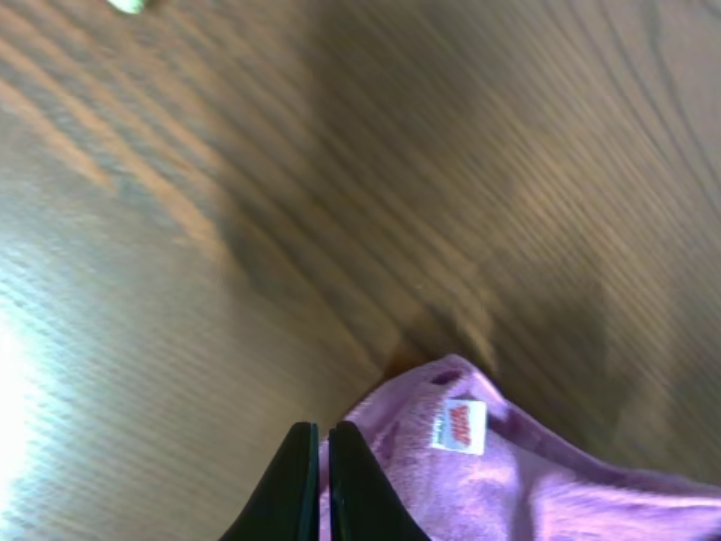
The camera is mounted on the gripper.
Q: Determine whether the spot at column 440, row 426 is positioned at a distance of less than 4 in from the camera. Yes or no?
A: no
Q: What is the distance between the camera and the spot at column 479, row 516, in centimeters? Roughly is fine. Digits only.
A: 19
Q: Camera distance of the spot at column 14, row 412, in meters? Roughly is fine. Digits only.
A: 0.17
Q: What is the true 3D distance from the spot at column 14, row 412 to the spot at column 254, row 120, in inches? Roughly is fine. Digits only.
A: 6
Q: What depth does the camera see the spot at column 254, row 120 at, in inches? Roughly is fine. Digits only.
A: 8
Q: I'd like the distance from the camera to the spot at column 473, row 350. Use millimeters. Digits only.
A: 250
